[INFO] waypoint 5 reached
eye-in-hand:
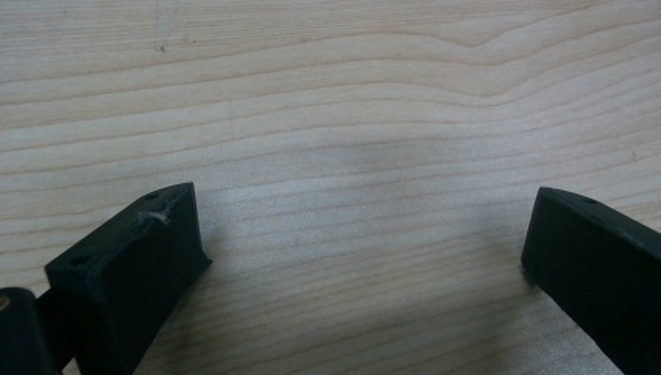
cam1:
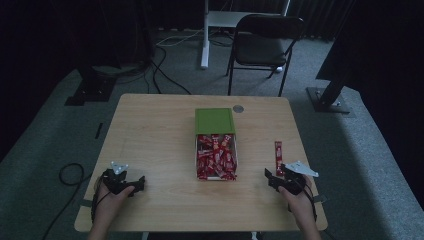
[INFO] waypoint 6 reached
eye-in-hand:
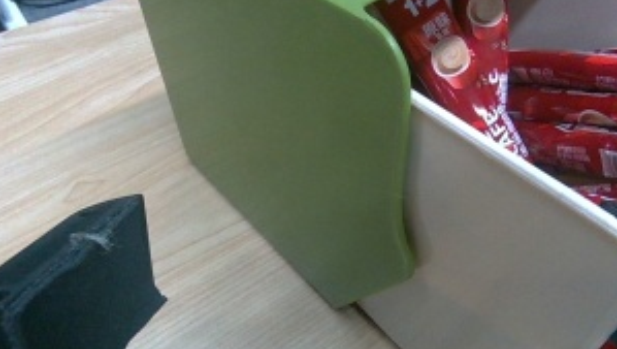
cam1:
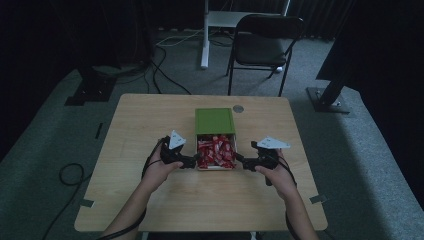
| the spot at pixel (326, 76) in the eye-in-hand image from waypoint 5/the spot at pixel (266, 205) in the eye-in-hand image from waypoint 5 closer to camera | The spot at pixel (266, 205) in the eye-in-hand image from waypoint 5. |
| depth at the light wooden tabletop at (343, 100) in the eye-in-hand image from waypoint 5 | 4.8 inches. |
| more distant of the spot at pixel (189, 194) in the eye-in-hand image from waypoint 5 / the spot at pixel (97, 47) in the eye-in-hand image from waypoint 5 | The spot at pixel (97, 47) in the eye-in-hand image from waypoint 5. |
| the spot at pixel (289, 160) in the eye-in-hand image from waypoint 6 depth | 5.7 inches. |
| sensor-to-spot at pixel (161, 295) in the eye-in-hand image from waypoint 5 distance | 2.8 inches. |
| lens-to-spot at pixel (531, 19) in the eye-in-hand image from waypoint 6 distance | 7.5 inches. |
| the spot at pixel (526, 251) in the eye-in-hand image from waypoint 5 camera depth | 3.7 inches. |
